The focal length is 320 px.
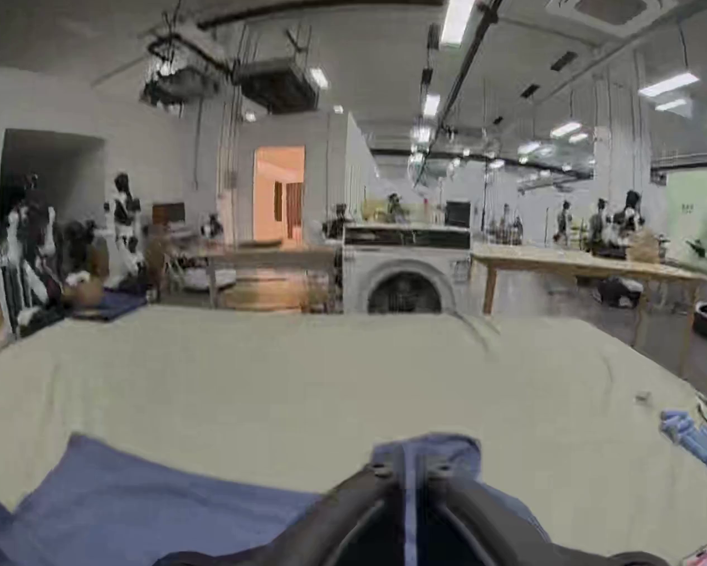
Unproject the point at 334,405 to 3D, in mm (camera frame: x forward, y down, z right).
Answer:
(514, 207, -38)

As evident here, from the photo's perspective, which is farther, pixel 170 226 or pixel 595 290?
pixel 170 226

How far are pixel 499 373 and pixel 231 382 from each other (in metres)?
0.55

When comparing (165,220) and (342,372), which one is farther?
(165,220)

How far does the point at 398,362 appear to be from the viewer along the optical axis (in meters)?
0.67

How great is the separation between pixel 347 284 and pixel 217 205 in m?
5.40

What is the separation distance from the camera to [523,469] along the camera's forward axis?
0.32m

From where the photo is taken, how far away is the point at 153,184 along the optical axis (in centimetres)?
493.5

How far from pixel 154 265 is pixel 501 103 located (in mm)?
9435

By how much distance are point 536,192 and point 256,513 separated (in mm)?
8497

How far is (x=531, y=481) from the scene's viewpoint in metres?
0.30

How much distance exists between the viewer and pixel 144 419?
0.45 metres

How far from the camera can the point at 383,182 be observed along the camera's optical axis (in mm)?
8530

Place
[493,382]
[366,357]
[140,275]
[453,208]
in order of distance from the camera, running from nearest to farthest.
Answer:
[493,382] < [366,357] < [140,275] < [453,208]

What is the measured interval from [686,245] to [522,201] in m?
4.60

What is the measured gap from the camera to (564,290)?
13.188ft

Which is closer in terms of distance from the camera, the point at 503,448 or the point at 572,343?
the point at 503,448

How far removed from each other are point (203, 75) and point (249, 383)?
6395 mm

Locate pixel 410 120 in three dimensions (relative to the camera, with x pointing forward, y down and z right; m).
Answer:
(8.143, -4.614, 1.434)

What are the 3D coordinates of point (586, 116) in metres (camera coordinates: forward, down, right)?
(5.447, -4.149, 5.254)

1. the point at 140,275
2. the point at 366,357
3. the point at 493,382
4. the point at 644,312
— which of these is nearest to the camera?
the point at 493,382

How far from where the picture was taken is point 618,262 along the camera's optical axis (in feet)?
4.78

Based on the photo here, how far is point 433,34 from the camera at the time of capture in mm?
5608
